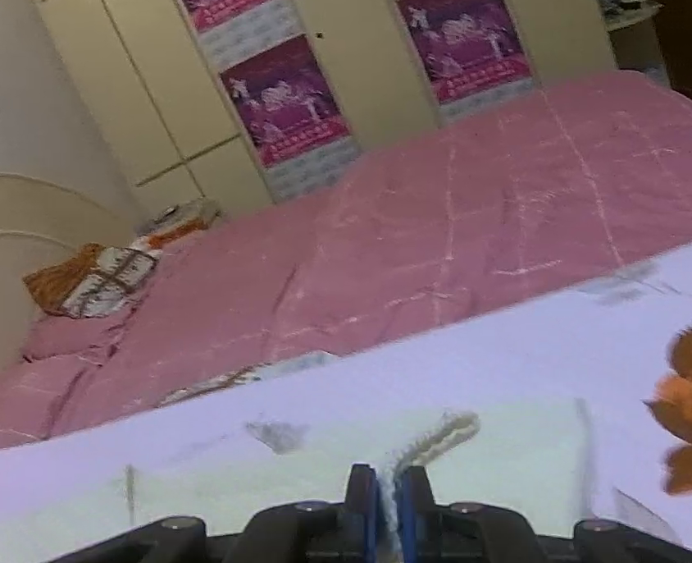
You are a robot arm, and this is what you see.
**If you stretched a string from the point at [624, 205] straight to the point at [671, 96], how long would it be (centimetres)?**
Around 60.9 cm.

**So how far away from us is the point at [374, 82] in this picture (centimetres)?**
Around 233.0 cm.

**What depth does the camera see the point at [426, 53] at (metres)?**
Around 2.253 m.

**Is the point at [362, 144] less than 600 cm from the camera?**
Yep.

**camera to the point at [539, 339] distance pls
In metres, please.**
Around 0.327 m.

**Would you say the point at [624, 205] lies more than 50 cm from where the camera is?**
Yep.

